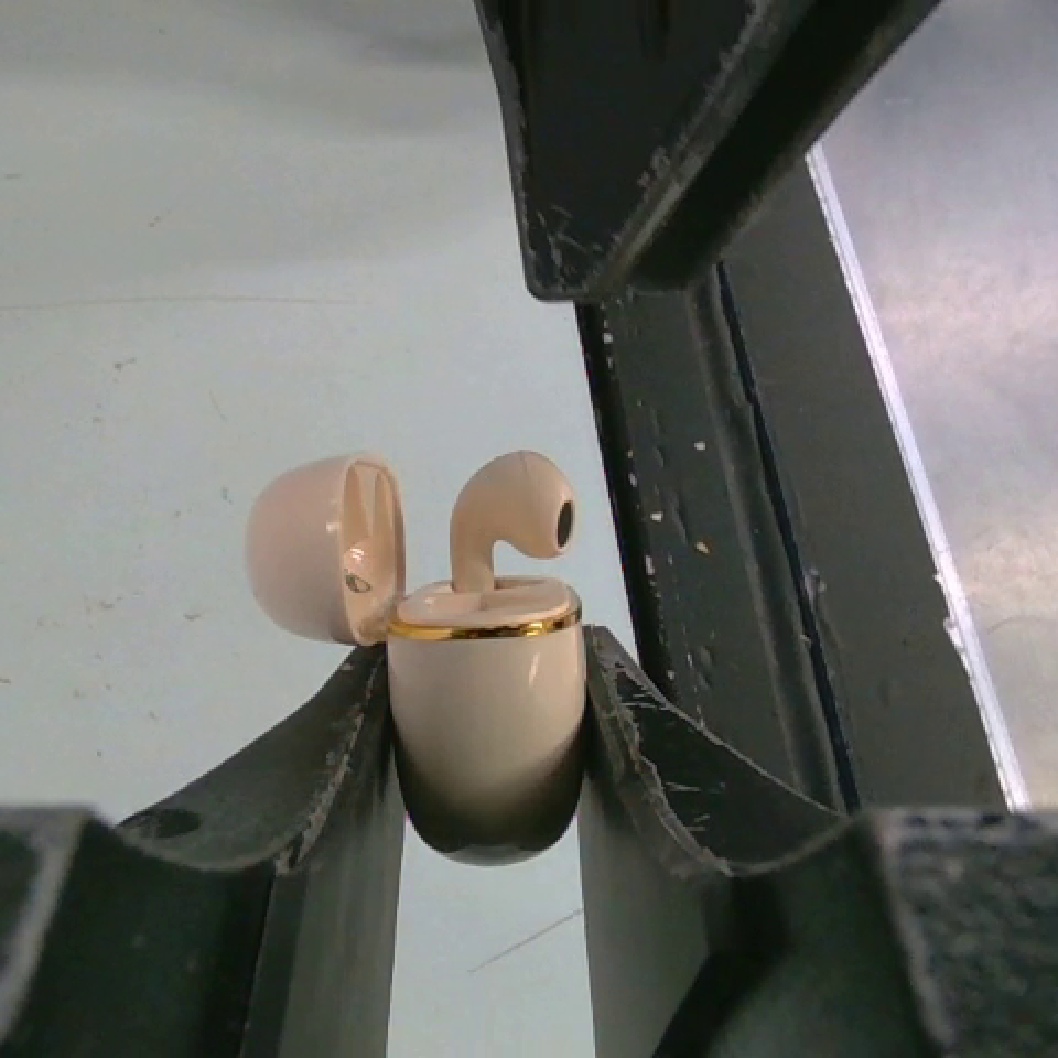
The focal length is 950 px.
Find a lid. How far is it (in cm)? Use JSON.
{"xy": [325, 545], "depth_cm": 10.1}
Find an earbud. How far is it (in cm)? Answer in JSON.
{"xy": [512, 508], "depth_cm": 13.5}
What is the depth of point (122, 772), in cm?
30.8
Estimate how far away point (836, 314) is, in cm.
42.3
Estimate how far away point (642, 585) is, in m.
0.361
